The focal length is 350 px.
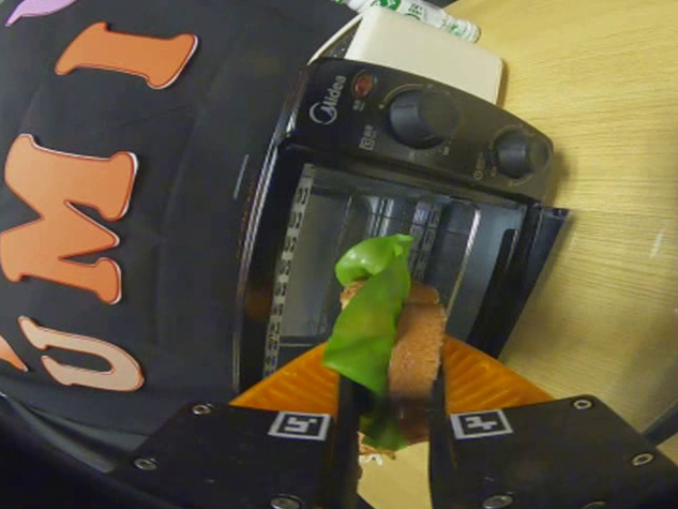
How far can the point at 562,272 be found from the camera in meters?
0.20

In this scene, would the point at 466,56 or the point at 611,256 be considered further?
the point at 466,56

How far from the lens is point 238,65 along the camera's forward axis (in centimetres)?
55.2

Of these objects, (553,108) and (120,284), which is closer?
(553,108)

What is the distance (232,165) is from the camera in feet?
2.03

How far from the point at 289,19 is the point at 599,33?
589mm

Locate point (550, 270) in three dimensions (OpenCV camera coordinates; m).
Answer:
(0.142, 0.016, 0.208)

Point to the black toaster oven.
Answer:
(404, 193)

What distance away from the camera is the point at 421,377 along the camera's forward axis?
101 mm

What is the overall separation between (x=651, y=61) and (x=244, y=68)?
0.64m

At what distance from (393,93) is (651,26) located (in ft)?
0.71

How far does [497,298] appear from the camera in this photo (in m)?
0.23

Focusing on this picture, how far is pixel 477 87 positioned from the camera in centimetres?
26.4

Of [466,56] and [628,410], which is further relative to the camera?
[466,56]

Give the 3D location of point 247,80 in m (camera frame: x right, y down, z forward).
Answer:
(-0.185, -0.363, 0.568)

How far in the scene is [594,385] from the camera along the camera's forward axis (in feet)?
0.51

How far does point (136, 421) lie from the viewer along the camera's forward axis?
738 millimetres

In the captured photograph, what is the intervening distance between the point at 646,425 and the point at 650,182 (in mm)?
165
